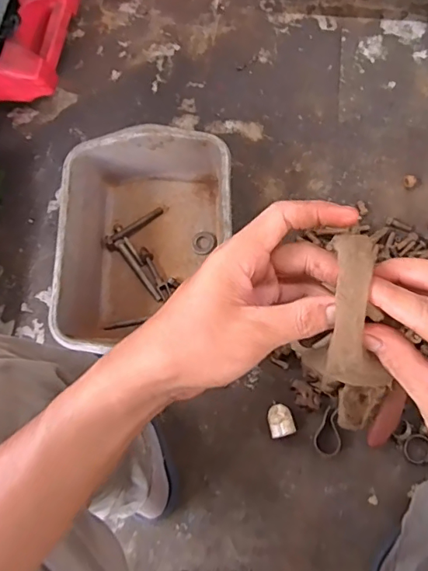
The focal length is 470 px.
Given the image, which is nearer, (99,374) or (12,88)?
(99,374)

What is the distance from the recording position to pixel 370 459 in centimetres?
71.6

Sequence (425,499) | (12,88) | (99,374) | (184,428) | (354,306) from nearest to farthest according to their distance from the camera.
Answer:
1. (354,306)
2. (99,374)
3. (425,499)
4. (184,428)
5. (12,88)

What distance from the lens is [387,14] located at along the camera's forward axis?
86.3cm

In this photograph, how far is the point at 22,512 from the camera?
0.893 feet

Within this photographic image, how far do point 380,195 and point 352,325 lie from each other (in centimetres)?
62.1

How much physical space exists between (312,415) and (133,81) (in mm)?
693

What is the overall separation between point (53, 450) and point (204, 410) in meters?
0.52

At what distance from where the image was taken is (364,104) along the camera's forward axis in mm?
832

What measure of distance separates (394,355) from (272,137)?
2.237 ft

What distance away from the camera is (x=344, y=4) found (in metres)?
0.88

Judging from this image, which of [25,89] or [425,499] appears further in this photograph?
[25,89]

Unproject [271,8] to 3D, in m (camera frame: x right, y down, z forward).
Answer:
(0.119, -0.578, 0.901)

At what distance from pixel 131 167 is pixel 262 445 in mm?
497

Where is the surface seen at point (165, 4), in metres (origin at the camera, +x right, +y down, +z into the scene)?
(-0.101, -0.595, 0.937)

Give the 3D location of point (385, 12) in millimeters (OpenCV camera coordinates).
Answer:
(352, -561, 864)

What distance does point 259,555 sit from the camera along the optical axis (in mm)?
726

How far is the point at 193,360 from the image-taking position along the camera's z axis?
25.4 centimetres

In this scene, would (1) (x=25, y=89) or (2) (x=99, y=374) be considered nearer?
(2) (x=99, y=374)

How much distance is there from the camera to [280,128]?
85.4 cm

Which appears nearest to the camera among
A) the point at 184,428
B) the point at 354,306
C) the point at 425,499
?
the point at 354,306

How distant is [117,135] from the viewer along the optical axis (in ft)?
2.46

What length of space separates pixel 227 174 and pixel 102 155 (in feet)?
0.72
